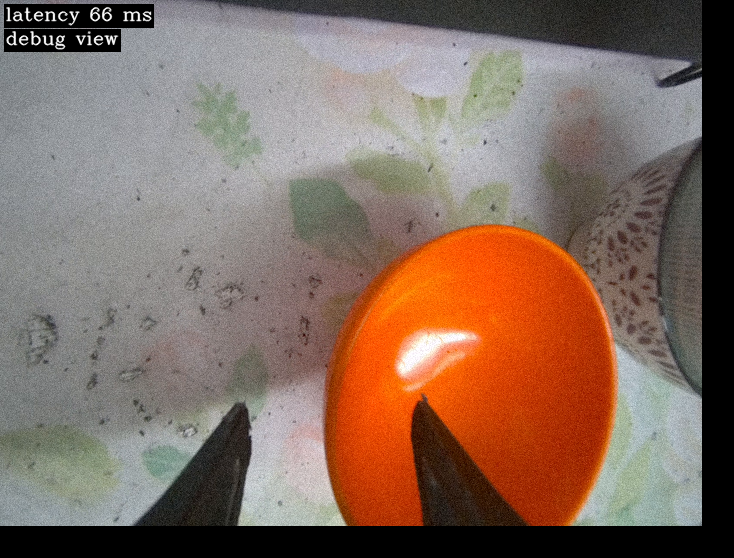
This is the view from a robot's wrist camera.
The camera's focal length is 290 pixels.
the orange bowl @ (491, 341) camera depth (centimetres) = 14
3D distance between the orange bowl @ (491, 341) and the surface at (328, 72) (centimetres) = 14
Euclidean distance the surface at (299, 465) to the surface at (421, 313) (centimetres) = 9
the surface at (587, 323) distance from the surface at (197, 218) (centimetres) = 16
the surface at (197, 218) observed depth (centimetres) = 12
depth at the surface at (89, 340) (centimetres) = 11
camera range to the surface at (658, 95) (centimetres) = 21
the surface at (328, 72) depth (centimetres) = 14
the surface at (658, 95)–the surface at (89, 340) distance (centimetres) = 35
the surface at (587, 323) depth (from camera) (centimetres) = 12
